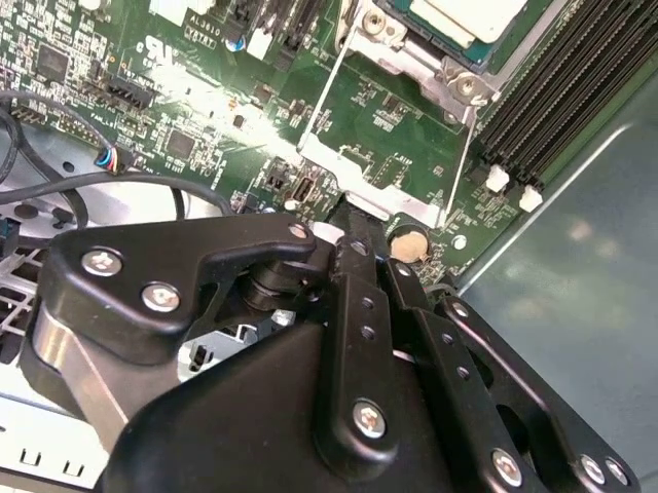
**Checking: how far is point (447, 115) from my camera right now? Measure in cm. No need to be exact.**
Approximately 18 centimetres

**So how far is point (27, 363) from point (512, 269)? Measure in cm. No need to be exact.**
Approximately 19 centimetres

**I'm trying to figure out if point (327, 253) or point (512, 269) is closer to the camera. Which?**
Point (327, 253)

